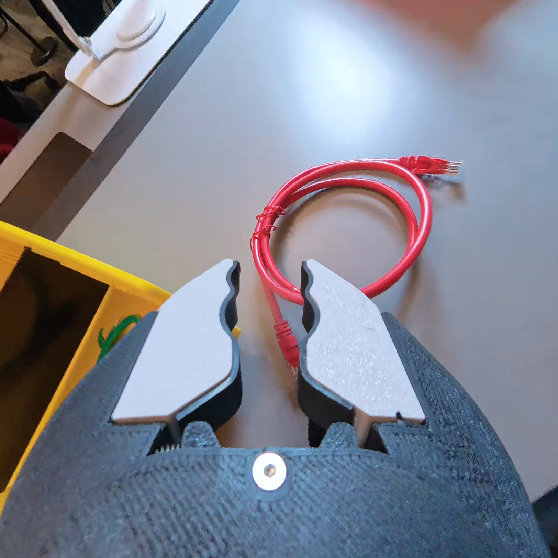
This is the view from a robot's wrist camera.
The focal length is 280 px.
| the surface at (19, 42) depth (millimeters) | 2171 |
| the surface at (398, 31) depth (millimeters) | 250 |
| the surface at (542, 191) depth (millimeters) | 181 |
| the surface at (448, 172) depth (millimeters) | 194 |
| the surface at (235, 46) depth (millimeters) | 308 |
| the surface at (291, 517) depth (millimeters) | 44 |
